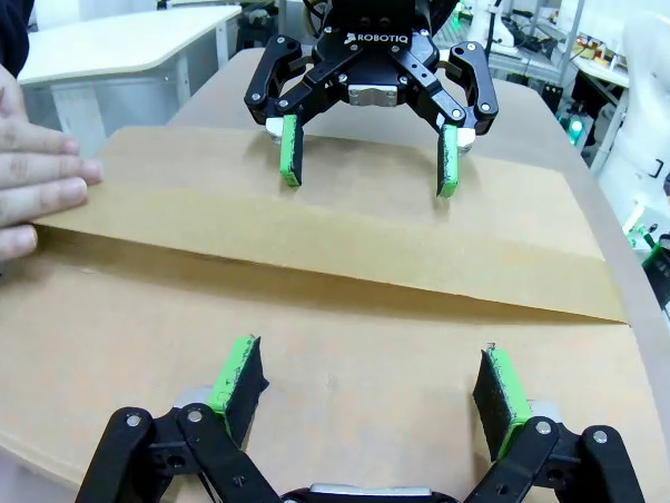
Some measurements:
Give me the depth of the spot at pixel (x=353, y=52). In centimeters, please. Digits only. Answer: 23.4
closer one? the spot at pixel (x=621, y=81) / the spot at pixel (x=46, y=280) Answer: spot at pixel (x=46, y=280)
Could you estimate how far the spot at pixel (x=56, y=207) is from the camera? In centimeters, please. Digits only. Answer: 19.0
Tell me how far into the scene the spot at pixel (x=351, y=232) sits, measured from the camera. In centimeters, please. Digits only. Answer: 19.9
